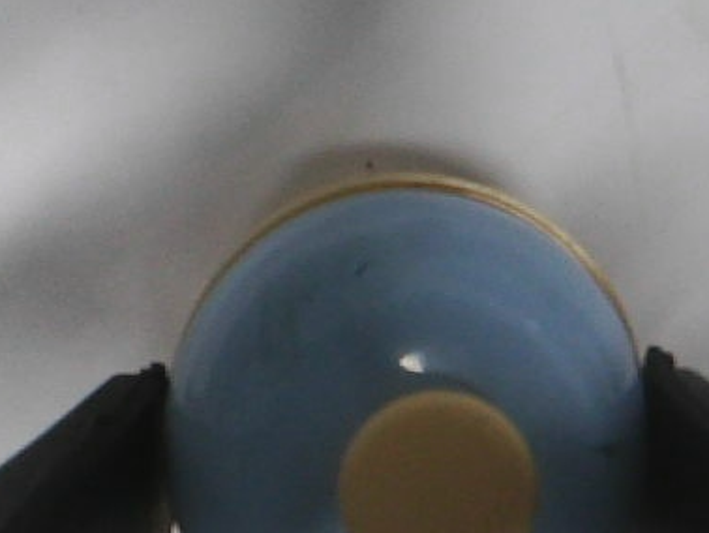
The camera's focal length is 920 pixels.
Of the spot at (556, 282) and the spot at (90, 152), the shallower in depth is the spot at (556, 282).
Of the spot at (518, 443) and the spot at (25, 2), the shallower in depth is the spot at (518, 443).
Of the spot at (107, 60) and the spot at (535, 455), the shallower in depth is the spot at (535, 455).
Straight-line distance, the spot at (535, 455) to the spot at (518, 443): 0.2 inches.
In this image, the depth of the spot at (424, 411) is roughly 3.7 inches.
